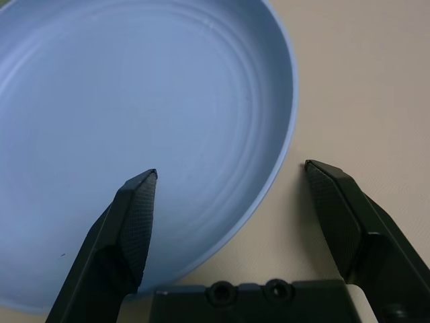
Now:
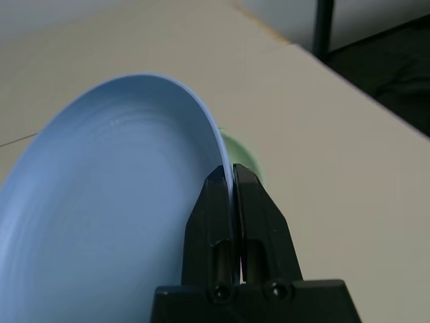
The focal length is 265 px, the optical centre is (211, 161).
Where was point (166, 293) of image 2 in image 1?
on the gripper
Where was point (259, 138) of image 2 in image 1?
out of view
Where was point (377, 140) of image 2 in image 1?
out of view
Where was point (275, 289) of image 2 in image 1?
on the gripper
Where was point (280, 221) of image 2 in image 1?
on the gripper
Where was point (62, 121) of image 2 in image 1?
out of view
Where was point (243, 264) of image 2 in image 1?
on the gripper
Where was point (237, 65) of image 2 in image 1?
out of view
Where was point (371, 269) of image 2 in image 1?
out of view
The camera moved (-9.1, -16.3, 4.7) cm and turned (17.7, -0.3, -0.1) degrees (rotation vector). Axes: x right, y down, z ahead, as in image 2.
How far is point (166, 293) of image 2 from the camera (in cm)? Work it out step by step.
Same point in image 1: it moves with the camera, so can't triangulate
Depth ≈ 6.5 cm
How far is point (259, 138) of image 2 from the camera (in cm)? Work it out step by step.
Same point in image 1: out of view, so can't triangulate
Depth ≈ 28.6 cm
